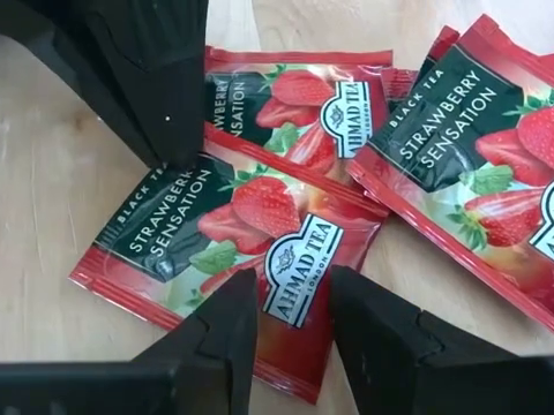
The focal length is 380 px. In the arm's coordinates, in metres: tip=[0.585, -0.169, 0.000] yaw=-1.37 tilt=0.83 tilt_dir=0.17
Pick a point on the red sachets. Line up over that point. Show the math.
Red sachets: pixel (227, 231)
Where the gripper would land: (286, 284)
Gap right in the image ≈ -0.019 m
Gap up in the image ≈ 0.017 m
Image right, in the arm's axes = (cos(yaw), sin(yaw)) = (cos(-1.37), sin(-1.37)) = (0.199, -0.980)
Image up, in the arm's axes = (-sin(yaw), cos(yaw)) = (0.980, 0.199)
Move = gap right × image right + gap up × image up = -0.019 × (0.199, -0.980) + 0.017 × (0.980, 0.199) = (0.013, 0.022) m
Goal = tip + move = (0.585, -0.169) + (0.013, 0.022) = (0.598, -0.147) m
Distance to move = √(0.013² + 0.022²) = 0.026 m
Lined up already (within 0.02 m)? 0.026 ≥ 0.02, so no
